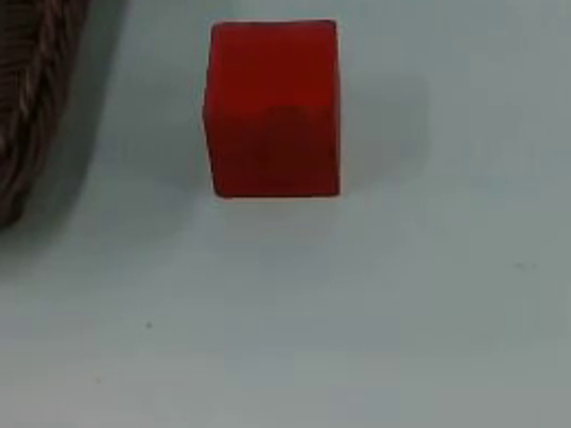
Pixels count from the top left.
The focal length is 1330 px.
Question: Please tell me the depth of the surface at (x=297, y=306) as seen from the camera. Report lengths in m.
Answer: Approximately 0.485 meters

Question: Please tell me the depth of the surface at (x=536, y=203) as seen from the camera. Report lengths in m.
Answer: Approximately 0.511 meters

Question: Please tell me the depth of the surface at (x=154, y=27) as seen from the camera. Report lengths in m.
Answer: Approximately 0.592 meters

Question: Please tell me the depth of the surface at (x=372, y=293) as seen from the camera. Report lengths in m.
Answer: Approximately 0.487 meters

